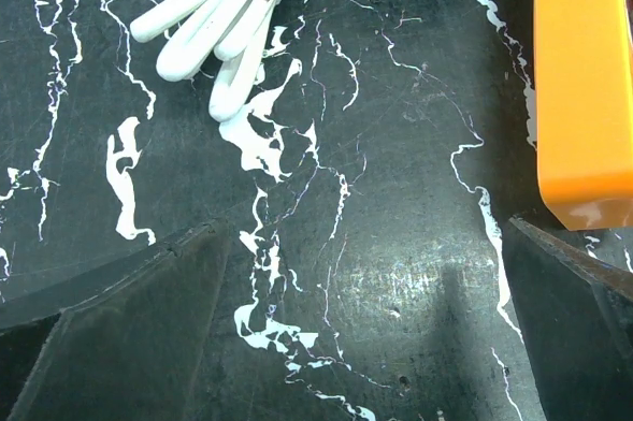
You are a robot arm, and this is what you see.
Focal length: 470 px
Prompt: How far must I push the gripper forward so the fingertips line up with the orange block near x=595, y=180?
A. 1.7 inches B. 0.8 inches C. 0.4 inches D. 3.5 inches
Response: C. 0.4 inches

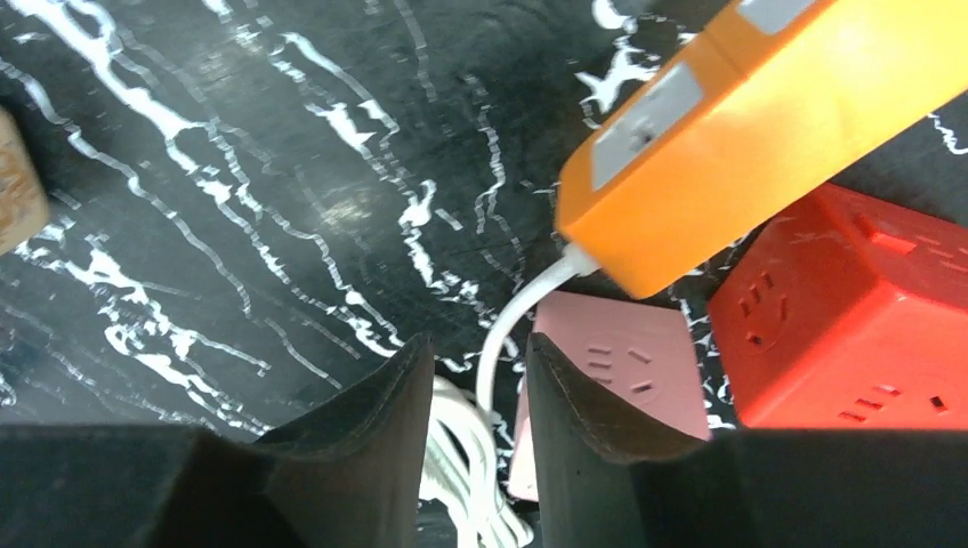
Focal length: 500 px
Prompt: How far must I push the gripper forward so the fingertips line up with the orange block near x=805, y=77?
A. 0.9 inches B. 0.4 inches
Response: B. 0.4 inches

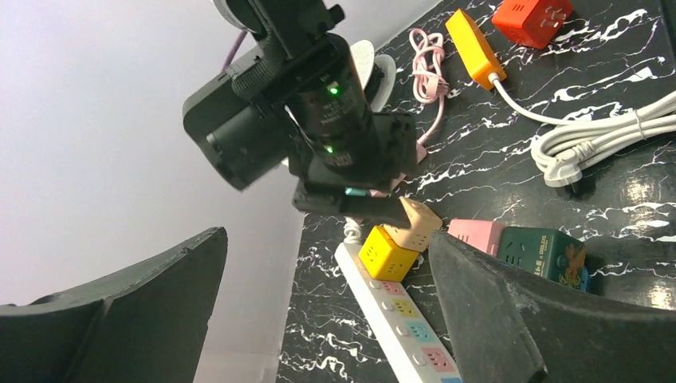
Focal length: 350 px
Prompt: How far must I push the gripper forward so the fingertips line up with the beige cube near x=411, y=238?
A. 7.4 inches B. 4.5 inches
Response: A. 7.4 inches

